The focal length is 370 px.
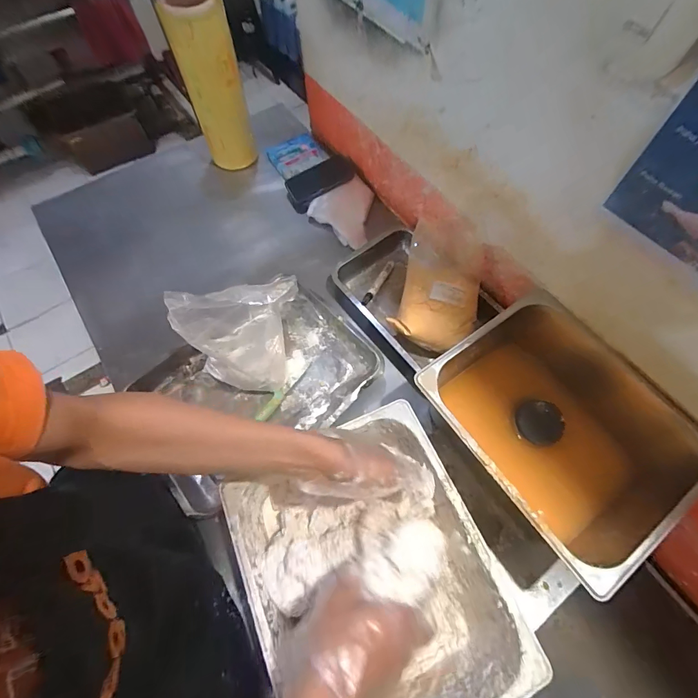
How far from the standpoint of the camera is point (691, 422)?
49.7 centimetres

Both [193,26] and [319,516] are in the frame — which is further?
[193,26]

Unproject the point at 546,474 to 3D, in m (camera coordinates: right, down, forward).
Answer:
(0.310, 0.195, 0.587)

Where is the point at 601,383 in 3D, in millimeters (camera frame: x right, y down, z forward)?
(379, 51, 559)

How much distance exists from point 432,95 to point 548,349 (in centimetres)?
42.4

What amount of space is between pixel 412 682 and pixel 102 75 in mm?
2985

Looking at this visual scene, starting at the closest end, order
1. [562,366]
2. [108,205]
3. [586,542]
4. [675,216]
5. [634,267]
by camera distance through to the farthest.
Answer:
1. [675,216]
2. [634,267]
3. [586,542]
4. [562,366]
5. [108,205]

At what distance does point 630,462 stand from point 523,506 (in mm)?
210

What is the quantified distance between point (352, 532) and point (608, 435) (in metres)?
0.409

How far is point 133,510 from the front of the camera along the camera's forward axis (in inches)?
18.77

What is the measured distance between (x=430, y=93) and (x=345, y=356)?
0.434 m

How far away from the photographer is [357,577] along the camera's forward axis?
1.231 feet

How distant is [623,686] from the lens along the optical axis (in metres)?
0.699

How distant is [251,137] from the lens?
2.716ft

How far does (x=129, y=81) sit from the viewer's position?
209.1 cm

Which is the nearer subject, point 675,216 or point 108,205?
point 675,216

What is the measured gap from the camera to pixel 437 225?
2.208 feet

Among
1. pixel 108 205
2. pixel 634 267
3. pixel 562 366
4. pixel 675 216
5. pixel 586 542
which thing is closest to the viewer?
pixel 675 216

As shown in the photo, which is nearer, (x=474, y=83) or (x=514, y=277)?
(x=474, y=83)

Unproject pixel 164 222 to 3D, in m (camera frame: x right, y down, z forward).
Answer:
(-0.428, -0.296, 0.855)

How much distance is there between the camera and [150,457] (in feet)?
1.190

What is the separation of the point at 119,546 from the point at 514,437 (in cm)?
57.3

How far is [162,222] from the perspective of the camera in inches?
33.76
